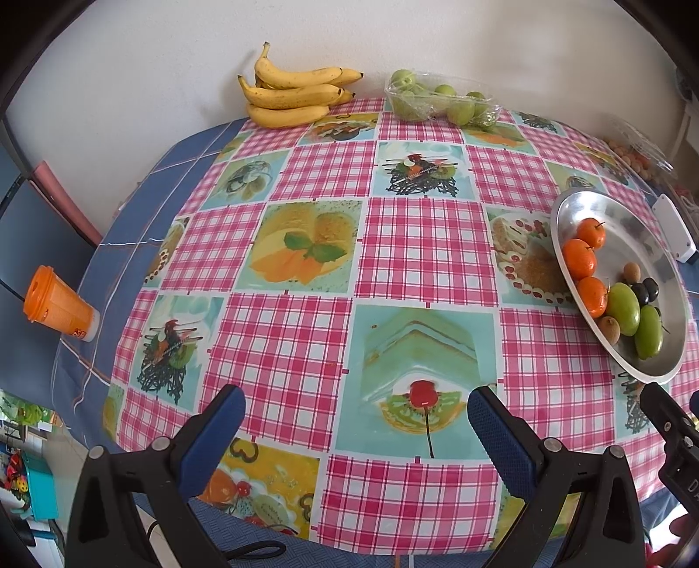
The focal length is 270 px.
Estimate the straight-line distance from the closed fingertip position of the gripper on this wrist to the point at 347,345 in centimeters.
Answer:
7.7

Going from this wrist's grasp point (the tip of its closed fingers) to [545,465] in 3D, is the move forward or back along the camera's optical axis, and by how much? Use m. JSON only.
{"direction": "back", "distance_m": 0.076}

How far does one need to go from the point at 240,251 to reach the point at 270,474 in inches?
8.82

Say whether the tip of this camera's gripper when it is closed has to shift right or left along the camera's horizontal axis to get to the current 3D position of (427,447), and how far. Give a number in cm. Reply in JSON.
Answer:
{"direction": "right", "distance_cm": 5.1}

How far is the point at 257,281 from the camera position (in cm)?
24.9

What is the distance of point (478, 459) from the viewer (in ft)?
0.502

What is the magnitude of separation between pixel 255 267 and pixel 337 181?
14.3 centimetres

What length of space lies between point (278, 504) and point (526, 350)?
0.743ft

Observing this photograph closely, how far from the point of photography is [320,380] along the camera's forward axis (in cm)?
19.8

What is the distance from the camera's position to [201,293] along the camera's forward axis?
0.254 meters

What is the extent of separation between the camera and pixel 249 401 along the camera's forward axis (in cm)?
19.7

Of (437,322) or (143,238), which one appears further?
(143,238)

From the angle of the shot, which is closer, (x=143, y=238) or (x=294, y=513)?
(x=294, y=513)

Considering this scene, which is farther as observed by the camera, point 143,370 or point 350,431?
point 143,370

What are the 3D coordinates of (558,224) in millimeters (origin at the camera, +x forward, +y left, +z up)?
(197, -199, 81)

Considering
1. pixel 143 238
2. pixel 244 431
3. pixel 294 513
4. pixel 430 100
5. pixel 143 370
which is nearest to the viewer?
pixel 294 513

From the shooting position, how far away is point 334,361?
0.203 metres

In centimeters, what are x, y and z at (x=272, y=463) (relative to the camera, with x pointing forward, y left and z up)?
(17.2, 6.2, -11.7)

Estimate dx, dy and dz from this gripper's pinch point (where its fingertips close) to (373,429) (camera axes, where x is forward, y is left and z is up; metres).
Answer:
(0.045, -0.014, -0.051)

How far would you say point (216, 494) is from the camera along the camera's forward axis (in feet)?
0.529

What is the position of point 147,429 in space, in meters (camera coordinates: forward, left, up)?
(0.193, 0.213, -0.125)

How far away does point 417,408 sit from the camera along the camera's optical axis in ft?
0.583

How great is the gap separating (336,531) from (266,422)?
0.100 metres

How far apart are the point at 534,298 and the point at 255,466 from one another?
0.891 ft

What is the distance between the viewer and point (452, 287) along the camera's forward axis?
0.712 feet

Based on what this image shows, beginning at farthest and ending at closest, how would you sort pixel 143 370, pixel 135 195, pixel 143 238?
pixel 135 195 → pixel 143 238 → pixel 143 370

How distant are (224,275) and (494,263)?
0.268 metres
